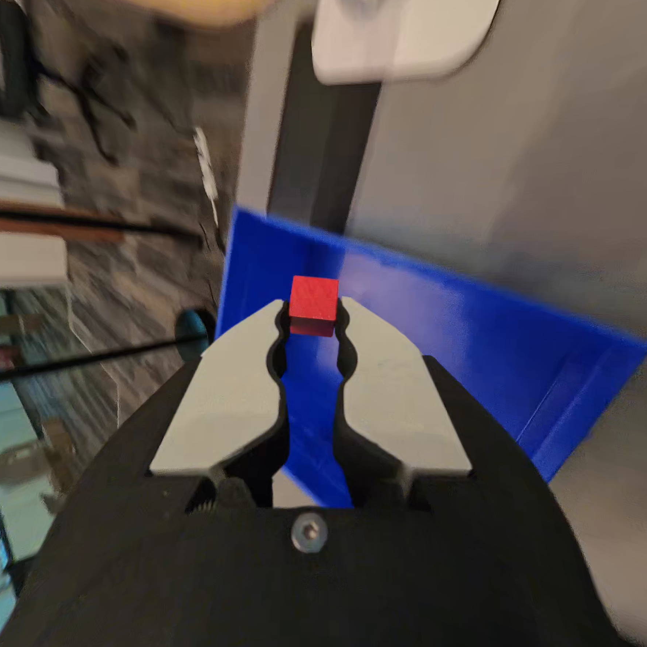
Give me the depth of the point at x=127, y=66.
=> about 1.834 m
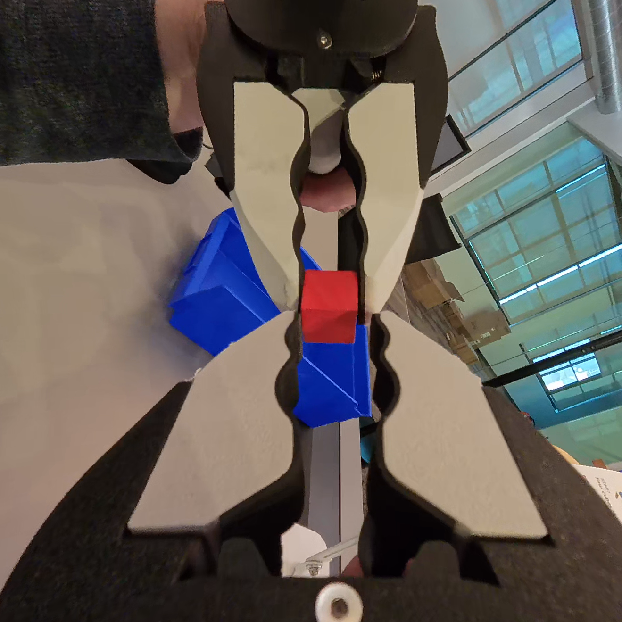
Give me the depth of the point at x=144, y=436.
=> about 0.078 m
